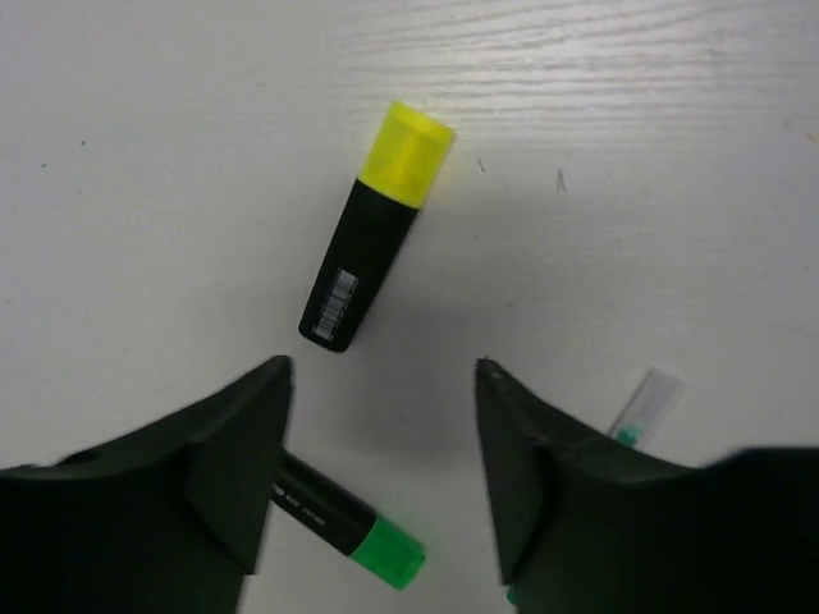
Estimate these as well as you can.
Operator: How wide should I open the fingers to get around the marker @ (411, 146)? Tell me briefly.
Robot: 0.026 m, roughly.
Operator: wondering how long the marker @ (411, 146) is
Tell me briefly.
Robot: Looks like 0.104 m.
